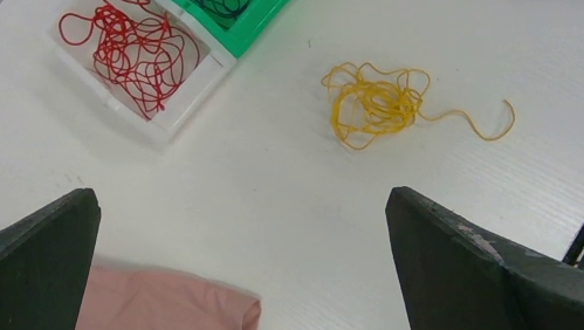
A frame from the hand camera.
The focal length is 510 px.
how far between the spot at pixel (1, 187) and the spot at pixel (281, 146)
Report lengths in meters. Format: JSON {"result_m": 0.336}
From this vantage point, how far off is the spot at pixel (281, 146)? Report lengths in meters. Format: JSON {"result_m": 0.528}
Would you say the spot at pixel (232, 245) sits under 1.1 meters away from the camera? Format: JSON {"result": true}
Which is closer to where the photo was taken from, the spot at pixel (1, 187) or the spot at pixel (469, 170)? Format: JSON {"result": "spot at pixel (469, 170)"}
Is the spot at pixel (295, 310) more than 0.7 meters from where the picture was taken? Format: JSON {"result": false}
